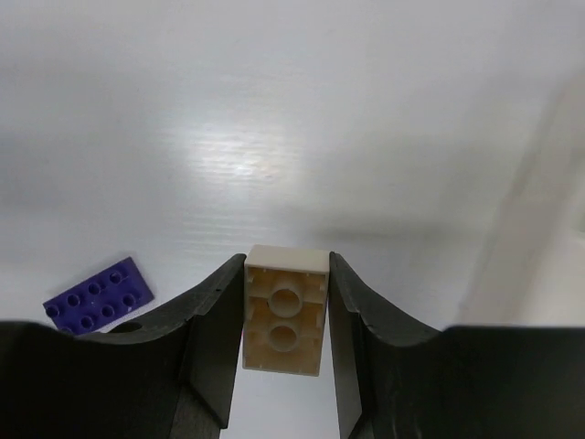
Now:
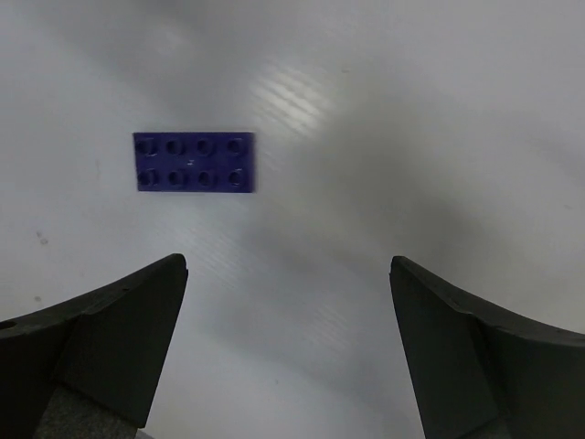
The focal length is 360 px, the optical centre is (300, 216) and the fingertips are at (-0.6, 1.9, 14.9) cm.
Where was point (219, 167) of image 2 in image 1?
[113, 297]
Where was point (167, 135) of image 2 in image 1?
[65, 293]
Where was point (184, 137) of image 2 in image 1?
[77, 288]
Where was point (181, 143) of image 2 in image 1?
[77, 294]
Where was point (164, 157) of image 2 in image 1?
[71, 311]
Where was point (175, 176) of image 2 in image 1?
[85, 320]
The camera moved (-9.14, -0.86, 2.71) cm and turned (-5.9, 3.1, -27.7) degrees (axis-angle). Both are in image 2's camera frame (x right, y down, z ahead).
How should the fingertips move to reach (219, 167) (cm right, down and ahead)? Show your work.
Match in image 1: (113, 297)
Lens distortion: small
Without the rotation = (113, 297) rotated by (5.9, -3.1, 27.7) degrees = (81, 159)
Parallax in x = 81 - 219 = -138 px
Pixels from centre = 81 - 300 = -219 px
Depth = (focal length * move right - pixels from centre * move ahead) / parallax = (360 * (-9.14) - (-219) * 2.71) / (-138) = (-3290.4 - (-593.49)) / (-138) = -2696.91 / (-138) = 19.5 cm
Right of the camera = (x - centre x) * depth / focal length = (219 - 300) * 19.5 / 360 = -4.4 cm
Down from the camera = (y - centre y) * depth / focal length = (167 - 216) * 19.5 / 360 = -2.7 cm
From the fingertips = (right, down, depth) - fingertips = (-4.4, -2.7, 19.5) - (-0.6, 1.9, 14.9) = (-3.8, -4.6, 4.6) cm
If I closed now, would that point be between the fingertips? no
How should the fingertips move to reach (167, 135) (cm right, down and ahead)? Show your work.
Match in image 1: (65, 293)
Lens distortion: small
Without the rotation = (65, 293) rotated by (5.9, -3.1, 27.7) degrees = (36, 132)
Parallax in x = 36 - 167 = -131 px
Pixels from centre = 36 - 300 = -264 px
Depth = (focal length * move right - pixels from centre * move ahead) / parallax = (360 * (-9.14) - (-264) * 2.71) / (-131) = (-3290.4 - (-715.44)) / (-131) = -2574.96 / (-131) = 19.7 cm
Right of the camera = (x - centre x) * depth / focal length = (167 - 300) * 19.7 / 360 = -7.3 cm
Down from the camera = (y - centre y) * depth / focal length = (135 - 216) * 19.7 / 360 = -4.4 cm
From the fingertips = (right, down, depth) - fingertips = (-7.3, -4.4, 19.7) - (-0.6, 1.9, 14.9) = (-6.7, -6.3, 4.8) cm
If I closed now, would that point be between the fingertips? no
